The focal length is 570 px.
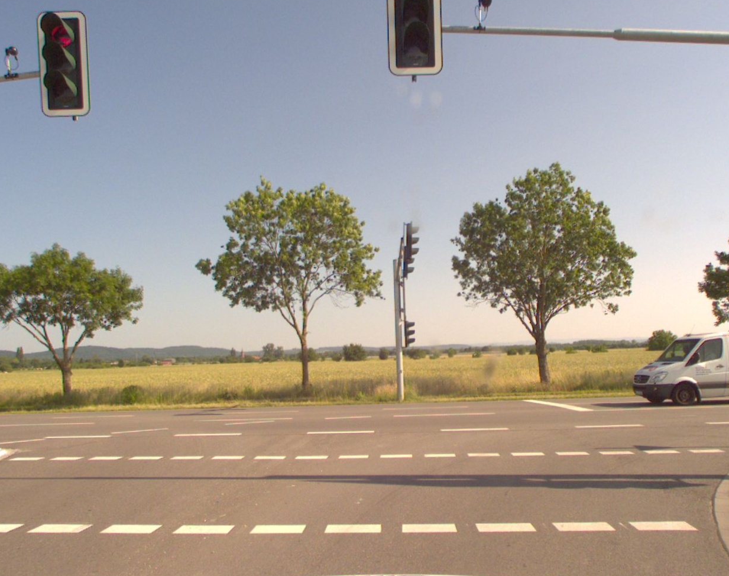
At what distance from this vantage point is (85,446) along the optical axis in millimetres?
11065

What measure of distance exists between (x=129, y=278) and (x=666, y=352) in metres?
31.6

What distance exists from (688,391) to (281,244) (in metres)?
20.5

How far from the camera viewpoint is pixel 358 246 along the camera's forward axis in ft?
109

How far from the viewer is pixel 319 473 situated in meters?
7.69

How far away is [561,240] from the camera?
35.2 m

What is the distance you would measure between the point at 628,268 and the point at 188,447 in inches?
1146

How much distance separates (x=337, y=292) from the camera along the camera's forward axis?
33.2m

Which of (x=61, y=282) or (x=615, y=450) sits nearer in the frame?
(x=615, y=450)

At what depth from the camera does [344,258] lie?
30837mm

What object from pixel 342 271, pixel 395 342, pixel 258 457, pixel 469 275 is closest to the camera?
pixel 258 457

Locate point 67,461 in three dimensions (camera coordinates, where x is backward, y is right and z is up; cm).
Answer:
(-915, -483, -278)

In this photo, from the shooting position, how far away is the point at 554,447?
9.44 metres

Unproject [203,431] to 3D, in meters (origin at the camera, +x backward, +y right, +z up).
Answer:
(-13.35, -3.81, -3.36)

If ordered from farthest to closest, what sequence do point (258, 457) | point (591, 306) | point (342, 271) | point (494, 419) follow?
point (591, 306) → point (342, 271) → point (494, 419) → point (258, 457)

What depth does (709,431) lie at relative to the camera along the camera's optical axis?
10966 millimetres

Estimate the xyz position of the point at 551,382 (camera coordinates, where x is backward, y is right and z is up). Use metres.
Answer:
(-33.71, 11.23, -5.60)

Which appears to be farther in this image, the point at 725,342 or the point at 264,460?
the point at 725,342

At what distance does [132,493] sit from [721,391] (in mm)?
17364

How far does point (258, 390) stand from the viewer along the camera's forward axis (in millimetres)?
33562

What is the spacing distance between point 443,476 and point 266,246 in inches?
1081

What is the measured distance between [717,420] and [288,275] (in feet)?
91.6

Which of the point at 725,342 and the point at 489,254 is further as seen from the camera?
the point at 489,254
